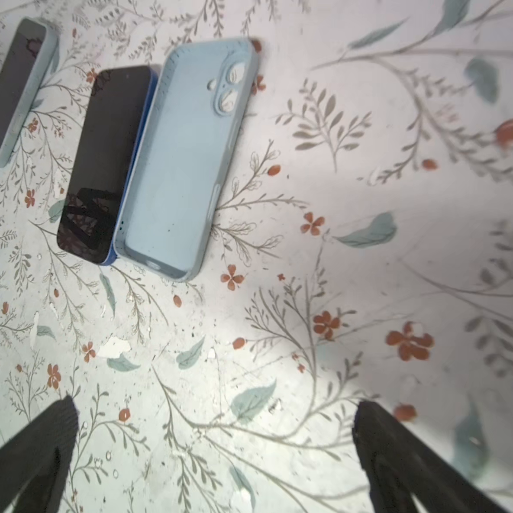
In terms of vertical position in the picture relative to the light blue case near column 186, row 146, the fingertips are further down.
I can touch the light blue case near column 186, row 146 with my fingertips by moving 19mm to the left, 58mm up and 150mm forward.
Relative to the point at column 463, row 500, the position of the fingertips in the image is higher.
